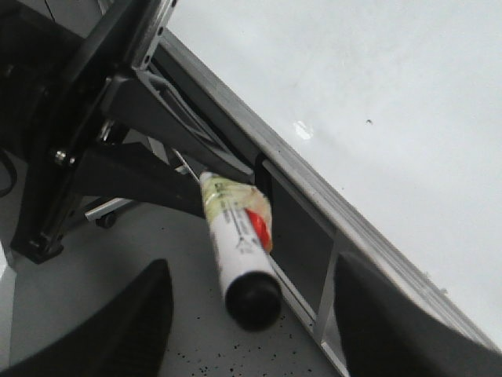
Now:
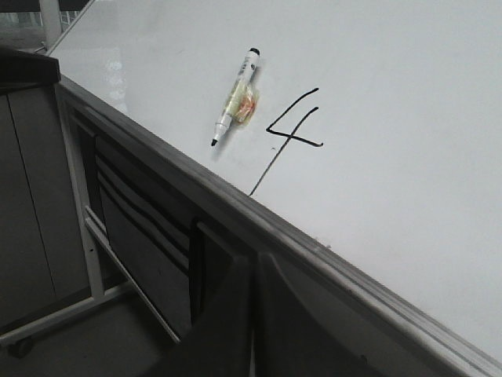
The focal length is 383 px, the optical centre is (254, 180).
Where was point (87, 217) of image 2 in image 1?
hidden
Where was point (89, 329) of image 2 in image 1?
[162, 205]
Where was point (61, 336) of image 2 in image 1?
[139, 210]
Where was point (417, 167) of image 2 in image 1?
out of view
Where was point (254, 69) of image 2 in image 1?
out of view
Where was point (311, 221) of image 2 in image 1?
[422, 248]
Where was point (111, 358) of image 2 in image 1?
[185, 232]
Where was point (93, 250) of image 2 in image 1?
hidden
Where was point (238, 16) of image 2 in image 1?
out of view
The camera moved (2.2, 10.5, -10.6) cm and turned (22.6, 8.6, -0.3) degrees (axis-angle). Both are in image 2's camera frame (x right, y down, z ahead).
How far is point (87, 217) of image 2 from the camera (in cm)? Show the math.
Match in image 1: hidden, so can't triangulate
Depth by eye ≈ 112.2 cm
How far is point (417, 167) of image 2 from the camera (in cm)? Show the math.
Match in image 1: out of view, so can't triangulate
Depth by eye ≈ 30.8 cm
